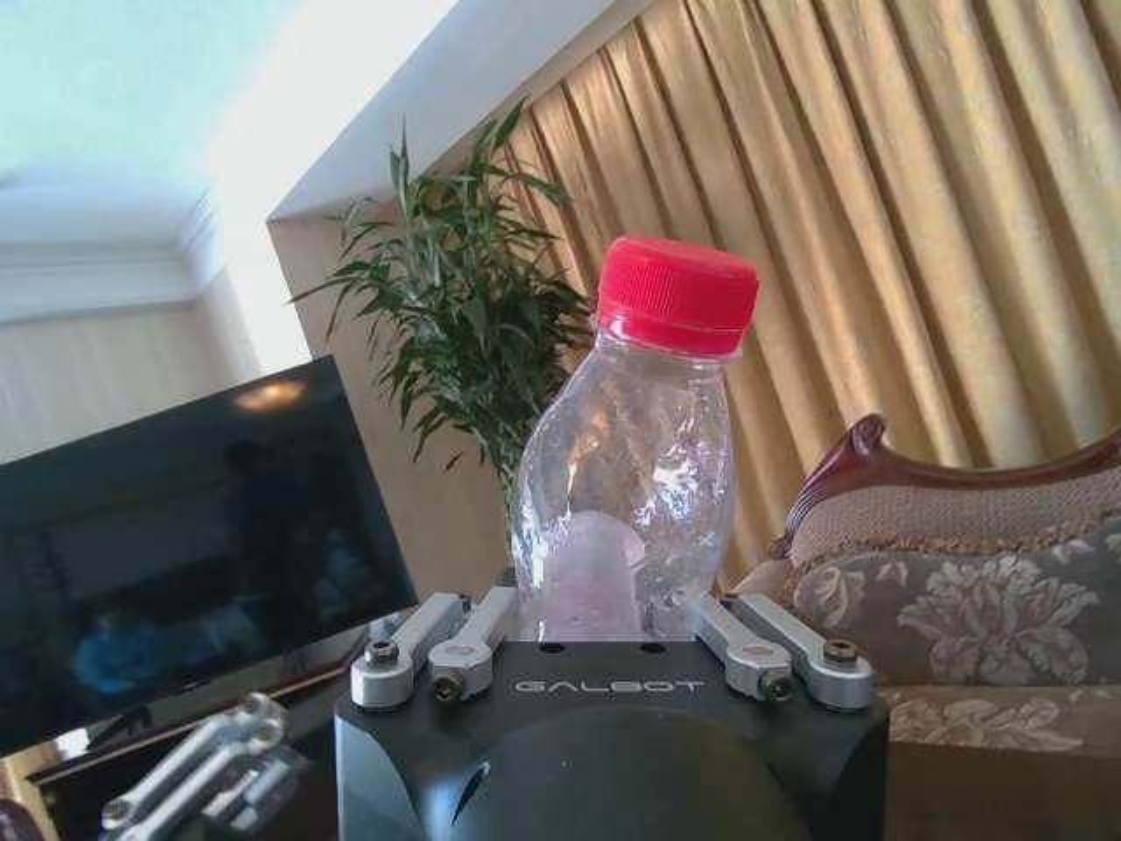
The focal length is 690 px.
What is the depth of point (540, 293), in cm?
217.1
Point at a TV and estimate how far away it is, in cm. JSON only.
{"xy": [193, 542], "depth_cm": 228.0}
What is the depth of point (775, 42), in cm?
204.4
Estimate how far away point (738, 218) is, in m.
2.231
